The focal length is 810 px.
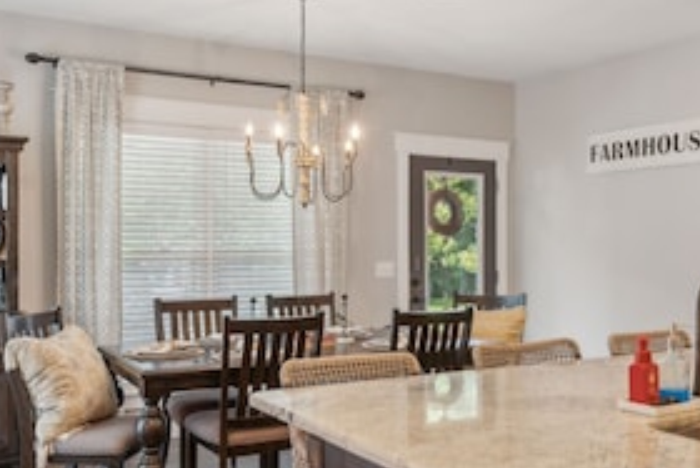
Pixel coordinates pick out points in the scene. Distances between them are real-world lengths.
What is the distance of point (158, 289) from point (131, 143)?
0.97 metres

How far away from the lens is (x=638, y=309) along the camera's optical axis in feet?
19.0

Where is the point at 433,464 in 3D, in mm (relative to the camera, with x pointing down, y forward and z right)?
(411, 1419, 151)

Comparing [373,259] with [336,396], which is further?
[373,259]

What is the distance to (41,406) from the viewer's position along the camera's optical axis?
3.59 m

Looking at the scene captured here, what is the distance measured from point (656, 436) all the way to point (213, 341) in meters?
2.89

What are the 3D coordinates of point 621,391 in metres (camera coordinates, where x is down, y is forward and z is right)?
(0.42, 2.12, 0.73)

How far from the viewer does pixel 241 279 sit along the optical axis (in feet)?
19.1

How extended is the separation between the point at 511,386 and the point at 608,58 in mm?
4469

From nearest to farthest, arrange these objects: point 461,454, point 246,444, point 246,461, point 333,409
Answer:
point 461,454, point 333,409, point 246,444, point 246,461

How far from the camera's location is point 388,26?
17.5 ft

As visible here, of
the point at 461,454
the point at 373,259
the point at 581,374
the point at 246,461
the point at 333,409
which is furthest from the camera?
the point at 373,259

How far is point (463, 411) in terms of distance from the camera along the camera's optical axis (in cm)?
189

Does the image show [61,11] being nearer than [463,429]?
No

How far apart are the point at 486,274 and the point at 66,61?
3.60 m

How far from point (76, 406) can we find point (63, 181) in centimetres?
195

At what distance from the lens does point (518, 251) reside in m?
6.91

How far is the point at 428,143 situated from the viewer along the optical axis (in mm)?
6595

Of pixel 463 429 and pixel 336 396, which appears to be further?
pixel 336 396

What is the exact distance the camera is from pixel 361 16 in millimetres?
5132

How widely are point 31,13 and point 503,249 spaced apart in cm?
394

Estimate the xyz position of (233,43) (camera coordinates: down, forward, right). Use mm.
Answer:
(-1302, 5791, -788)

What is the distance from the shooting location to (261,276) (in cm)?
591
